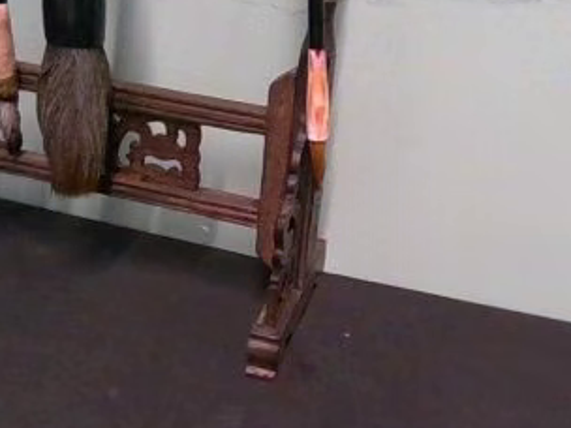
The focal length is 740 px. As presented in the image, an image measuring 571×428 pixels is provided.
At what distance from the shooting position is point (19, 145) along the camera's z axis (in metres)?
0.37

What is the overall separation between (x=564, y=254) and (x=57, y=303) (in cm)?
25.1

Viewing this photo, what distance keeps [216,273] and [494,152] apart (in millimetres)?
157

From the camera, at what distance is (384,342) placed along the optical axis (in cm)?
35.2

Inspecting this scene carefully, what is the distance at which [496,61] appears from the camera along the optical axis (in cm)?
33.5

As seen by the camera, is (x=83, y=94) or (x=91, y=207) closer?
(x=83, y=94)

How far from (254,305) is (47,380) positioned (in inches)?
4.17

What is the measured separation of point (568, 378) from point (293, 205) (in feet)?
0.50

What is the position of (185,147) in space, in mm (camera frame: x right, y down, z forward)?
(-46, -30, 347)

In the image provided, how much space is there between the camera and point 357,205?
0.39 meters

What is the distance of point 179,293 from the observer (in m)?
0.38

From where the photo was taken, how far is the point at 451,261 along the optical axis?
1.250ft

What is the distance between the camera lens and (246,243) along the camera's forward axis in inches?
16.37

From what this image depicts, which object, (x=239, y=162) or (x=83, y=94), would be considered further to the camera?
(x=239, y=162)

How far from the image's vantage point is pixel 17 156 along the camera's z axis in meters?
0.37

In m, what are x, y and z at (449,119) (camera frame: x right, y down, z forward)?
(0.079, -0.045, 0.353)

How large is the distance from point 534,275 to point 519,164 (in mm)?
60

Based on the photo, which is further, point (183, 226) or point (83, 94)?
point (183, 226)

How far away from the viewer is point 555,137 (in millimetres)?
341

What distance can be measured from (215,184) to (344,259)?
0.264ft

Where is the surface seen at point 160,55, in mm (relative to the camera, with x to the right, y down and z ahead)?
(-63, -81, 388)
